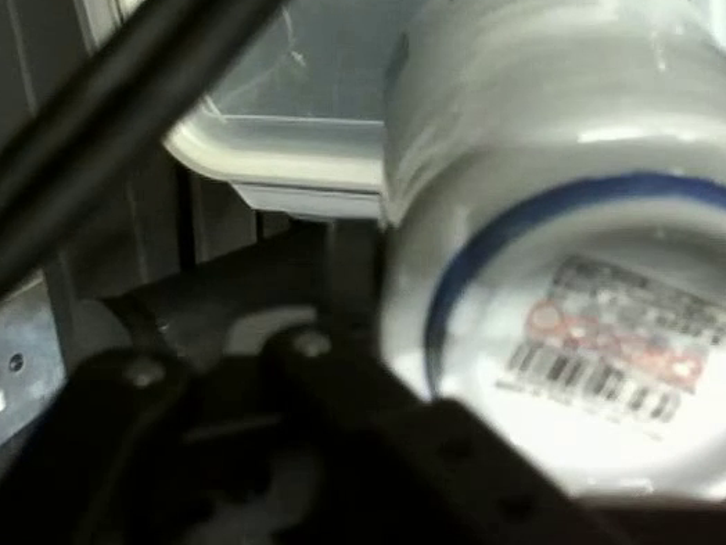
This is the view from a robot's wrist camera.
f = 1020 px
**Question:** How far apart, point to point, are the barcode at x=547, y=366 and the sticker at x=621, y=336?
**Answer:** 0.011m

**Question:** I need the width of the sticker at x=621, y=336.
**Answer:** 0.027m

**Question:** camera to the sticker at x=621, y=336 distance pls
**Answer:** 0.142m

